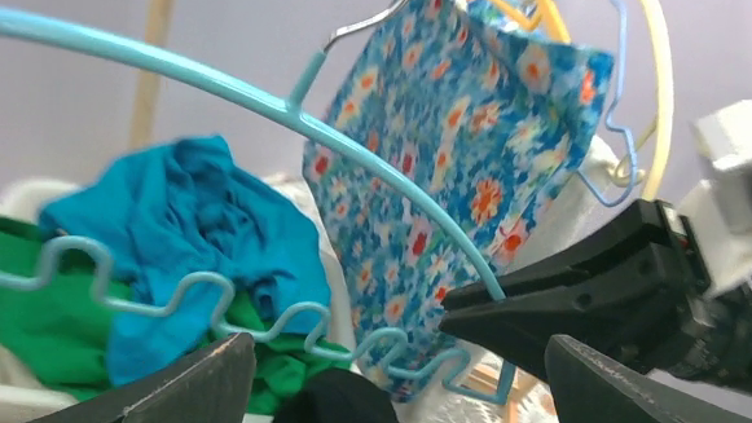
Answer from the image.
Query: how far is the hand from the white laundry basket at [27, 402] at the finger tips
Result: approx 14 inches
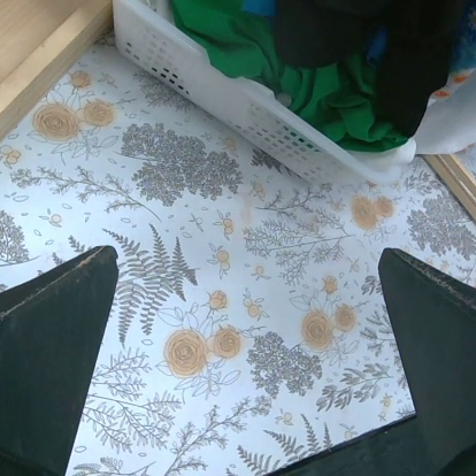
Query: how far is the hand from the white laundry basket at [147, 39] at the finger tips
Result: approx 13 inches
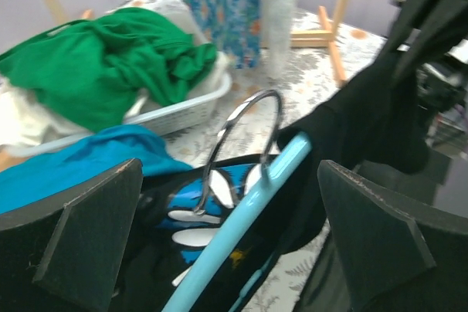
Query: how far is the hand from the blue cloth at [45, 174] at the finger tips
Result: approx 13 inches
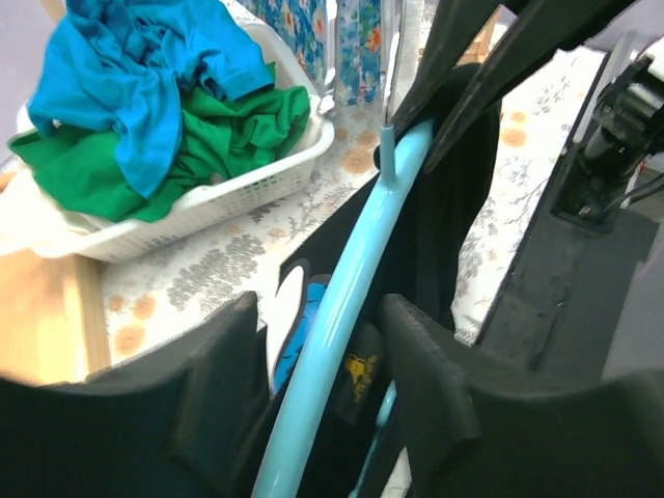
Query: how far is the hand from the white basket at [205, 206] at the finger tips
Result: approx 14 inches
